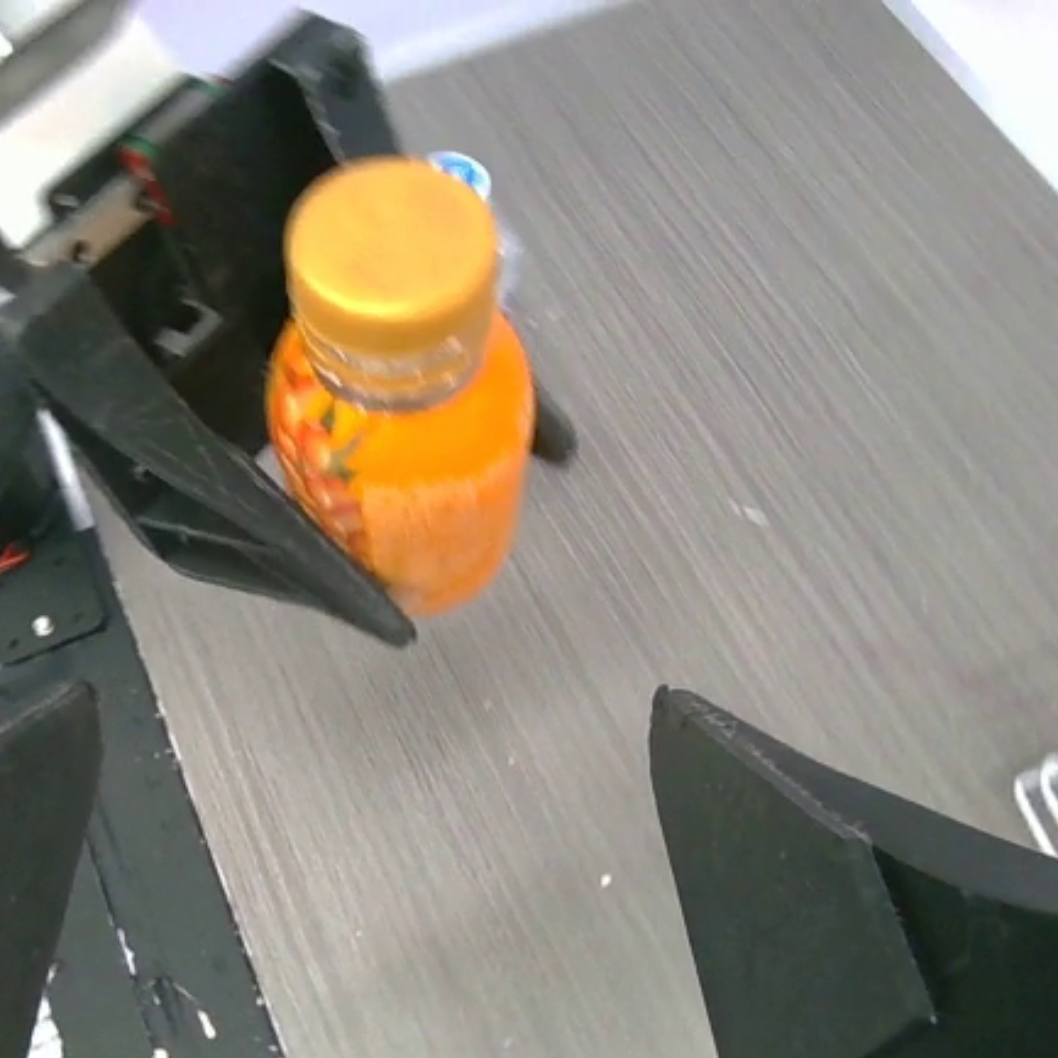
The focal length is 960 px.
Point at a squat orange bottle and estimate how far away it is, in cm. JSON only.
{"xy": [401, 401], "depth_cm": 19.1}
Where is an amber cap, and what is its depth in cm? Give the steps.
Position in the image: (392, 243)
Edge pixels: (289, 277), (494, 277)
Span in the image = 494 − 289 = 205 px
True span ≈ 3.7 cm
Depth = focal length × true span ÷ span in the image = 960 × 3.7 ÷ 205 = 17.3 cm
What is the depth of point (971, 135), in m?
0.682
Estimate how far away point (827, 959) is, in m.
0.088
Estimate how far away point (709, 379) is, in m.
0.618
